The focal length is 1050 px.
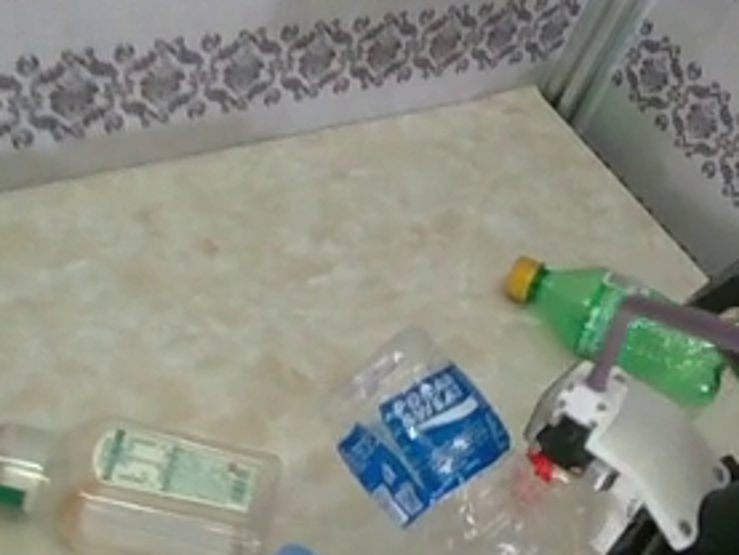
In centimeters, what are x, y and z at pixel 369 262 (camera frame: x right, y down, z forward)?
(0.1, -1.1, 73.0)

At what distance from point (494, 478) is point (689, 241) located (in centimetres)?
49.3

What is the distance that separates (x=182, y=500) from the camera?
0.51 meters

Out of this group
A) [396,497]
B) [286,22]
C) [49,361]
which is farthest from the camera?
[286,22]

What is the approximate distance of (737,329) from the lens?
0.33 m

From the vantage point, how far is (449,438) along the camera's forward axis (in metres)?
0.45

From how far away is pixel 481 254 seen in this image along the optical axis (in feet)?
2.52

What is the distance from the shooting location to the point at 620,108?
912 millimetres

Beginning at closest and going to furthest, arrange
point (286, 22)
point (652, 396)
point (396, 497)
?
1. point (652, 396)
2. point (396, 497)
3. point (286, 22)

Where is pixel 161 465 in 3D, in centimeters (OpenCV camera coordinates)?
(-9.9, 9.0, 51.7)

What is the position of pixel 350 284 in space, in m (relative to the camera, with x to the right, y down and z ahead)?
(-0.011, 0.004, 0.711)

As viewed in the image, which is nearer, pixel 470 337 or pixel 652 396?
pixel 652 396

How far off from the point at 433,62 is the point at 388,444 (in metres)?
0.44

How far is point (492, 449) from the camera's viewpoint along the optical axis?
45.1cm

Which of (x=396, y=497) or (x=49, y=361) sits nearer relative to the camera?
(x=396, y=497)

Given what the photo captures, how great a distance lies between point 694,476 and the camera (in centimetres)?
40.6

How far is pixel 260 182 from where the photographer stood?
75.2 centimetres

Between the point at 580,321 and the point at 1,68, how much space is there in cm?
39.4

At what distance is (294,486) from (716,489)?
0.26 m

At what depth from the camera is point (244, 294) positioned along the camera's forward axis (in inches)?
26.76

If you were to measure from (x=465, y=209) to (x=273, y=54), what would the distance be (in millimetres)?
188

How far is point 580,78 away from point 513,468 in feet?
1.79

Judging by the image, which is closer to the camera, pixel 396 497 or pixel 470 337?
pixel 396 497
